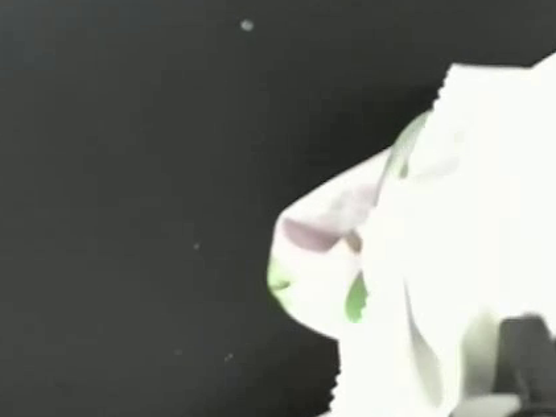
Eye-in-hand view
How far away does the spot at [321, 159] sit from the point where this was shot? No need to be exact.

about 217 mm

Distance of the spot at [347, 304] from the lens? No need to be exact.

about 204 mm

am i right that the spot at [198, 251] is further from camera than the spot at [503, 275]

yes

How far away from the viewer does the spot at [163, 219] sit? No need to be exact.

about 227 mm

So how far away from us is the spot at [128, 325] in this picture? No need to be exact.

about 238 mm

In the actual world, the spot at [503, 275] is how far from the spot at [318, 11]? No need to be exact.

about 73 mm

